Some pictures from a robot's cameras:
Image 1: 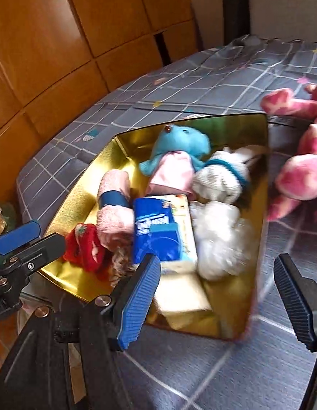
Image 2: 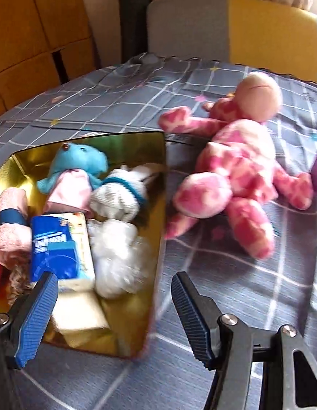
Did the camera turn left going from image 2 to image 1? yes
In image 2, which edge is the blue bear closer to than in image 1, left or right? left
